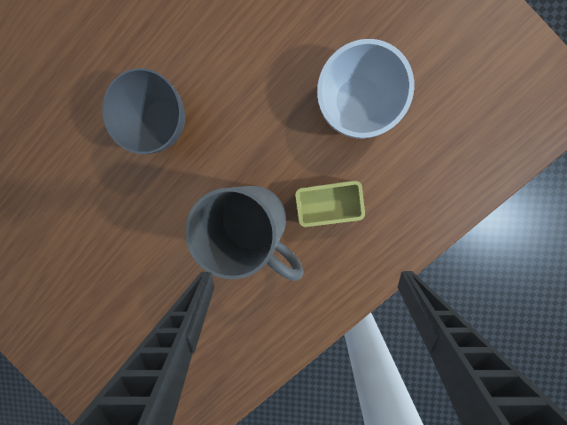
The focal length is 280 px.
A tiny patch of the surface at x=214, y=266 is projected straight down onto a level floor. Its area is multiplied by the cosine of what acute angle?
About 89°.

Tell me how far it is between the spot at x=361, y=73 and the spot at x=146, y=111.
About 24 cm.

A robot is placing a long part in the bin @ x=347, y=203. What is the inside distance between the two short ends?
About 6 cm.

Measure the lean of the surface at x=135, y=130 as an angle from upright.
About 30°.

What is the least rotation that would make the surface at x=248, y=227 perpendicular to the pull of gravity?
About 0°.

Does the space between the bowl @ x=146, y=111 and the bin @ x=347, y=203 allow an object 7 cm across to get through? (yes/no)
Yes.

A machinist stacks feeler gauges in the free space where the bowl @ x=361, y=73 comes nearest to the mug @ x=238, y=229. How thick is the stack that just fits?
About 9 cm.

